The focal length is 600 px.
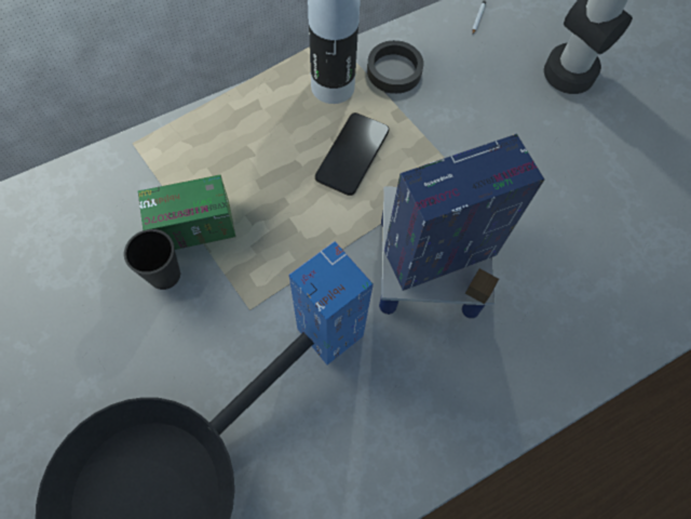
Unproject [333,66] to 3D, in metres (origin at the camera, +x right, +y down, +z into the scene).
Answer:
(-0.020, -0.303, 0.947)

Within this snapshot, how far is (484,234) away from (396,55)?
1.598 feet

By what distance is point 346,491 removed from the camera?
78.8cm

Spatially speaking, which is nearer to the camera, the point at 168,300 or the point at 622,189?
the point at 168,300

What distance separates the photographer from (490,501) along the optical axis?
1.570 m

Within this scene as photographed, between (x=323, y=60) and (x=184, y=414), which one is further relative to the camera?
(x=323, y=60)

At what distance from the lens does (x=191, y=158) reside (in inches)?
38.64

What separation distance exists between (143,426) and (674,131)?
38.21 inches

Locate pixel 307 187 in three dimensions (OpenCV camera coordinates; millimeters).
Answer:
(-61, -115, 965)

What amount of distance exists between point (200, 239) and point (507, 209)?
1.506 feet

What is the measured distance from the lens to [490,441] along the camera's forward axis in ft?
2.683

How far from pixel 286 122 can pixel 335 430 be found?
0.510m

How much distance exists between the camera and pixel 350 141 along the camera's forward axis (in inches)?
39.10

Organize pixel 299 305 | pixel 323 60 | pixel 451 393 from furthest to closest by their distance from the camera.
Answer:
pixel 323 60 > pixel 451 393 > pixel 299 305

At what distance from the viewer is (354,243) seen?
36.61 inches

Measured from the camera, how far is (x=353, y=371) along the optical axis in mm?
851

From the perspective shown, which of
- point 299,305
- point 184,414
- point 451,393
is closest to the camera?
point 299,305

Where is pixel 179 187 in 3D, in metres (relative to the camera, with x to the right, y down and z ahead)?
(-0.239, -0.104, 0.869)

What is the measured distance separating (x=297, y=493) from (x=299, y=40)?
1142 millimetres

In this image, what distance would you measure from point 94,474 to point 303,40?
115.1 cm

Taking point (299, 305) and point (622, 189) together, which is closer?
point (299, 305)

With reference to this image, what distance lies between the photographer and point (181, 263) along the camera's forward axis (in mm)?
909

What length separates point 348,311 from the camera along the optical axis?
2.290ft
